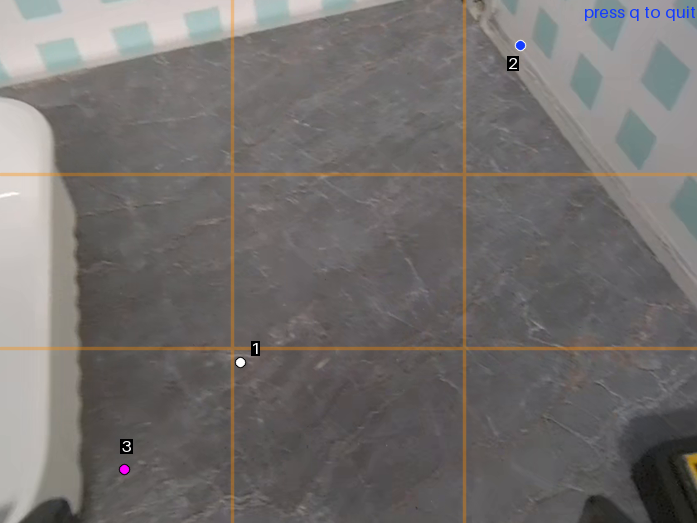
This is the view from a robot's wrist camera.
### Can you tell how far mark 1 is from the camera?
0.285 meters

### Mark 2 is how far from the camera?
0.481 meters

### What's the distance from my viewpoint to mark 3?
0.258 meters

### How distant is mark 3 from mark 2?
0.429 meters

